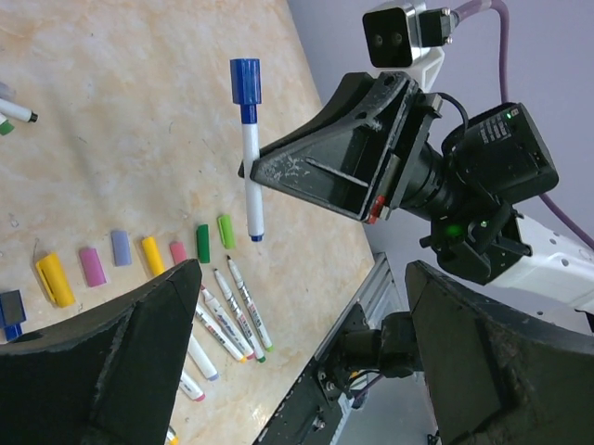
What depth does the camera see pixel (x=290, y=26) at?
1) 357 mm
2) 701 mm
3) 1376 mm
2
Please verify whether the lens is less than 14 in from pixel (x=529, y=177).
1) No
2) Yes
2
